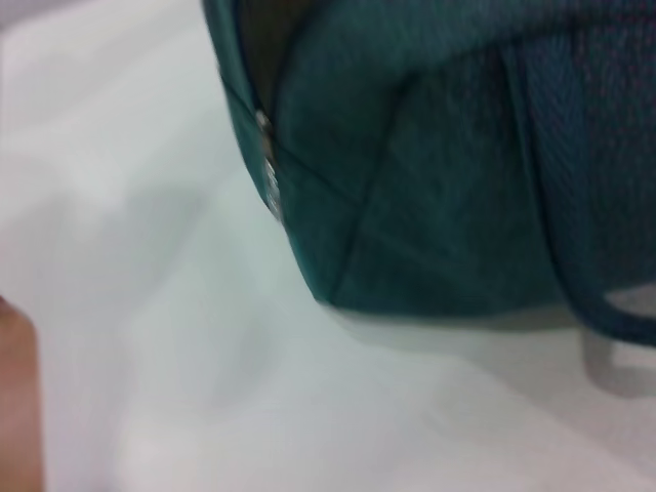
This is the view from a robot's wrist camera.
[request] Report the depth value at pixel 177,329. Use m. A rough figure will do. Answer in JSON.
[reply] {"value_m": 0.32}
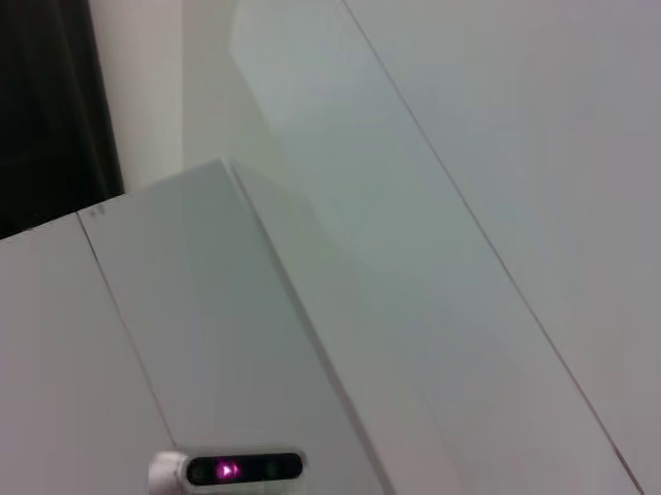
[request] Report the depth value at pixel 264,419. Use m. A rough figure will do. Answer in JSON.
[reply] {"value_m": 1.33}
